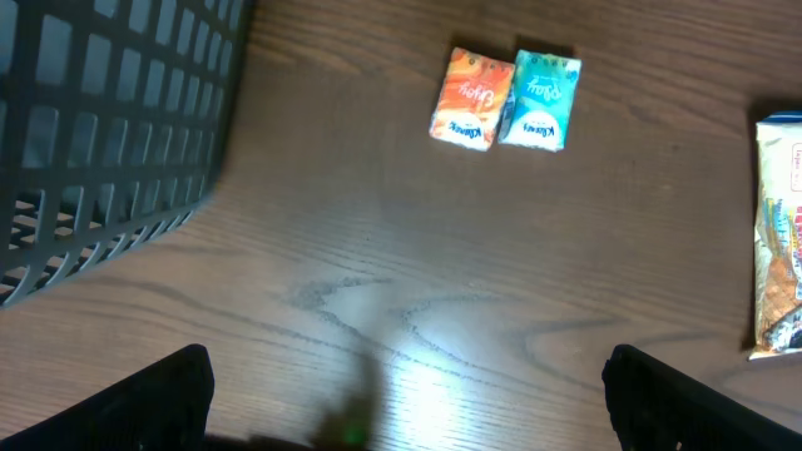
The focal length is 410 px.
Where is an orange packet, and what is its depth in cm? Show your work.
Location: (474, 92)
Edges: (458, 142), (485, 56)
Size in the image = sqrt((485 - 458)^2 + (142 - 56)^2) = 90 px
True size ≈ 7.3 cm
Depth = focal length * true size / size in the image = 410 * 7.3 / 90 = 33.3 cm
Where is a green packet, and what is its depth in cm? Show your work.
Location: (539, 105)
Edges: (530, 146), (549, 55)
Size in the image = sqrt((549 - 530)^2 + (146 - 55)^2) = 93 px
True size ≈ 7.3 cm
Depth = focal length * true size / size in the image = 410 * 7.3 / 93 = 32.2 cm
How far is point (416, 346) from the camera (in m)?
0.400
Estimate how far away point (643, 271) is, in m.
0.380
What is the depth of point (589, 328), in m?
0.389
